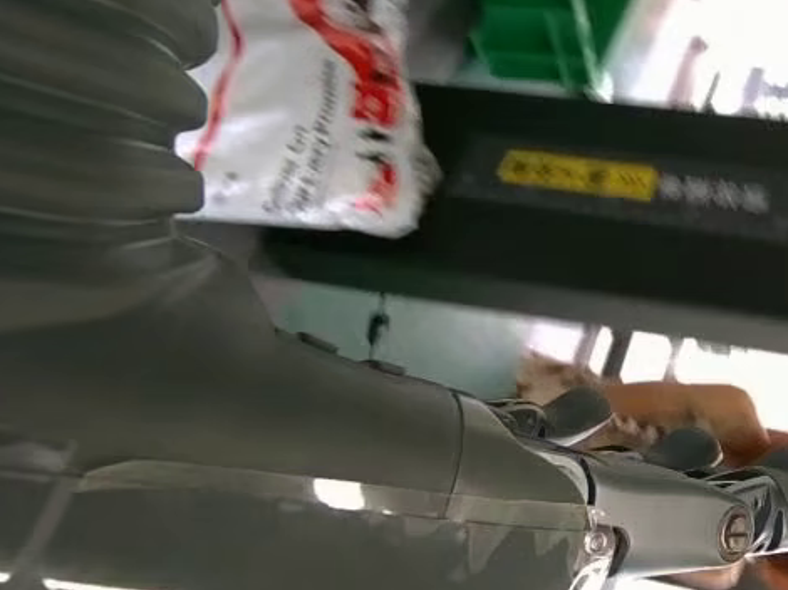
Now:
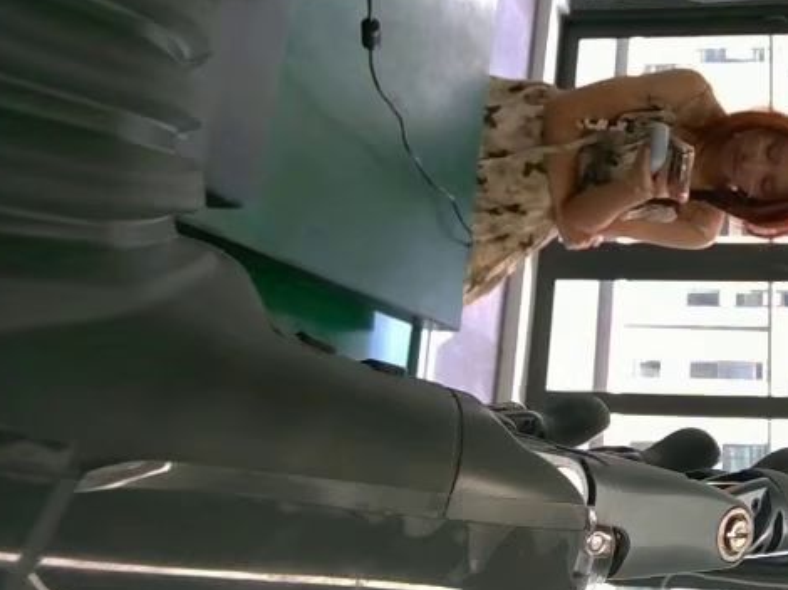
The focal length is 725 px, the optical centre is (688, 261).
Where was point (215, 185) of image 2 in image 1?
hidden
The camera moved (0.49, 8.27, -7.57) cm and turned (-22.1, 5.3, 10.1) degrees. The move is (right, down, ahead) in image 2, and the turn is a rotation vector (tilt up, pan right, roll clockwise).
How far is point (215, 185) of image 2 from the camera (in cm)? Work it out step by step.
Match in image 1: hidden, so can't triangulate
Depth by eye ≈ 44.9 cm
